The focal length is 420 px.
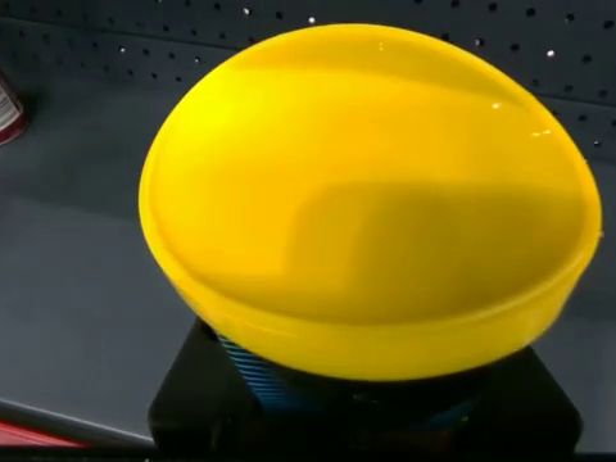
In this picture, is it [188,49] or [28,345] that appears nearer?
[28,345]

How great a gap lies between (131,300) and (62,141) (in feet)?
0.581

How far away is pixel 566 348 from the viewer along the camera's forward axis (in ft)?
0.867

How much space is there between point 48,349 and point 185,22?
269 millimetres

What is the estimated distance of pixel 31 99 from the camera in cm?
38.8

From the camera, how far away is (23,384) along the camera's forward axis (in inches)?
9.44

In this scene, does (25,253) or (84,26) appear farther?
(84,26)

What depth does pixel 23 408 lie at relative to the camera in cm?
23.3

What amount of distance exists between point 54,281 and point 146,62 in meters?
0.219

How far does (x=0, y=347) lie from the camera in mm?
252

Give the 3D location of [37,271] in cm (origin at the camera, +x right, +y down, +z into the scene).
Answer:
(-18.4, 2.8, 28.4)

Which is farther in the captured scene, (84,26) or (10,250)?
(84,26)

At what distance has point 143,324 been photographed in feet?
0.867

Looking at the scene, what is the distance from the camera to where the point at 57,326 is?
26.1 cm

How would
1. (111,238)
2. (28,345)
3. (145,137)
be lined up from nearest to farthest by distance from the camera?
(28,345) < (111,238) < (145,137)

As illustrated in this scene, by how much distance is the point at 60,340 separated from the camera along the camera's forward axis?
25.6 cm

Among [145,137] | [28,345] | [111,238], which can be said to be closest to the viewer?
[28,345]

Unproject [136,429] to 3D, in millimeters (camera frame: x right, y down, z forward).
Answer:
(-93, 108, 227)

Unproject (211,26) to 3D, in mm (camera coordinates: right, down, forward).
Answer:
(-80, -169, 345)

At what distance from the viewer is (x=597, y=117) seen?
1.086ft

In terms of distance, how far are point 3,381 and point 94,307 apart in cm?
6.1

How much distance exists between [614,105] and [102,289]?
0.398m

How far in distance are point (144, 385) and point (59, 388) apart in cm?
4.8
